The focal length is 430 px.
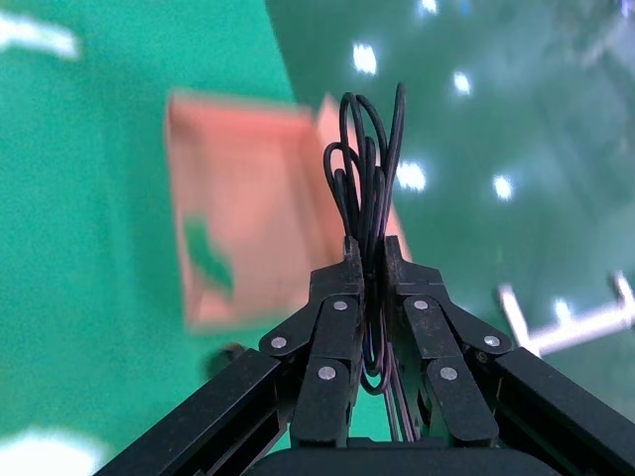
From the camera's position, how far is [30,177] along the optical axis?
378 millimetres

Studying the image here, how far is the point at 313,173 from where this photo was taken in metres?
0.508

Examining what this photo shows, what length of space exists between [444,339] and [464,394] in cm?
1.8

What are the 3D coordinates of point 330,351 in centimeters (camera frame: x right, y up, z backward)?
(0.3, -2.5, -9.4)

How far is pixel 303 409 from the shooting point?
7.8 centimetres

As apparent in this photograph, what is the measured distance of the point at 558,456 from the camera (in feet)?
0.258

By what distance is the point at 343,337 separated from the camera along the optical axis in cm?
9.9

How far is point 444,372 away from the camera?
8.5 cm

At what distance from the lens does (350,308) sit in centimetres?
11.1

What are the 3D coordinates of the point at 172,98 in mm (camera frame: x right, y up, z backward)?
(-154, 148, -470)

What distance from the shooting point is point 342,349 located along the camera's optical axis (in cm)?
9.4

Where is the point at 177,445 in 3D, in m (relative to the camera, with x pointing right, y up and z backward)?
(-0.023, -0.034, -0.072)

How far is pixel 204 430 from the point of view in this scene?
0.247 feet
